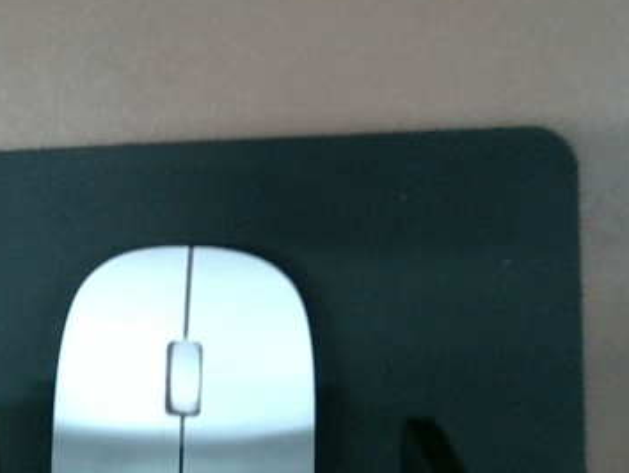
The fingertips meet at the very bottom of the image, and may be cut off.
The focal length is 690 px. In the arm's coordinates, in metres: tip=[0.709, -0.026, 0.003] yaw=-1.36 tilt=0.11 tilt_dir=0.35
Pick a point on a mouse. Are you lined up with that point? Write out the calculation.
Mouse: pixel (183, 424)
Going straight down, the gripper lands at: (198, 456)
Offset right in the image ≈ -0.003 m
Offset up in the image ≈ 0.012 m
Image right, in the arm's axes = (cos(yaw), sin(yaw)) = (cos(-1.36), sin(-1.36)) = (0.209, -0.978)
Image up, in the arm's axes = (-sin(yaw), cos(yaw)) = (0.978, 0.209)
Move = offset right × image right + offset up × image up = -0.003 × (0.209, -0.978) + 0.012 × (0.978, 0.209) = (0.011, 0.005) m
Goal = tip + move = (0.709, -0.026) + (0.011, 0.005) = (0.720, -0.021) m
Distance to move = √(0.011² + 0.005²) = 0.012 m
Lined up (within 0.02 m)? 0.012 < 0.02, so yes
